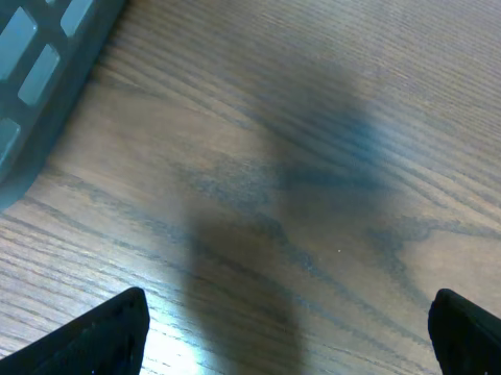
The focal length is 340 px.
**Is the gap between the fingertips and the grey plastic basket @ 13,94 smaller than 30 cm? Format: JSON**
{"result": true}

